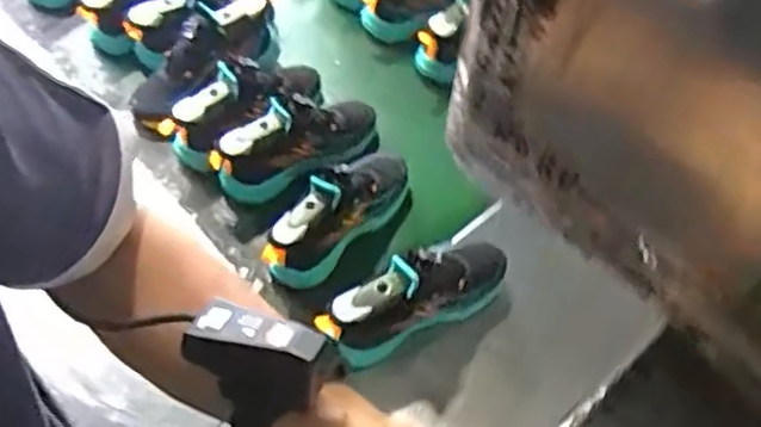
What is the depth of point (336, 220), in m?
0.872
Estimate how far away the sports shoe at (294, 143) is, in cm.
96.4
